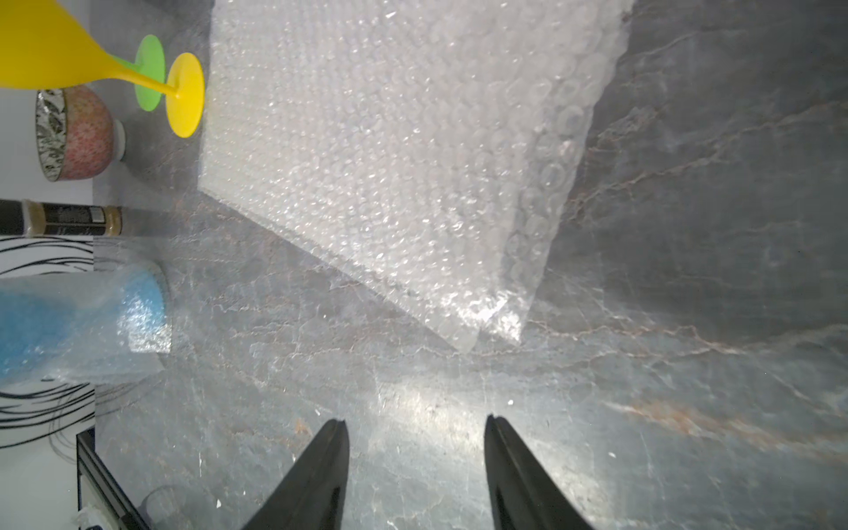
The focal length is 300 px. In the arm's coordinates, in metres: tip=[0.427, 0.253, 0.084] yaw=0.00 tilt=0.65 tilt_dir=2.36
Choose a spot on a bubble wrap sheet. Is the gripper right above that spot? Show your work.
Bubble wrap sheet: at (399, 122)
Where the gripper would land: (483, 360)
Offset right in the picture ≈ -0.045 m
Offset up in the picture ≈ 0.123 m
Picture right, in the arm's axes = (cos(yaw), sin(yaw)) = (cos(0.00), sin(0.00)) = (1.000, 0.000)
Picture up, in the arm's axes = (-sin(yaw), cos(yaw)) = (0.000, 1.000)
Move = offset right × picture right + offset up × picture up = -0.045 × (1.000, 0.000) + 0.123 × (0.000, 1.000) = (-0.045, 0.123) m
New position = tip + move = (0.427, 0.253) + (-0.045, 0.123) = (0.382, 0.376) m
Distance to move = √((-0.045)² + 0.123²) = 0.131 m
Lined up (within 0.02 m)? 0.131 ≥ 0.02, so no
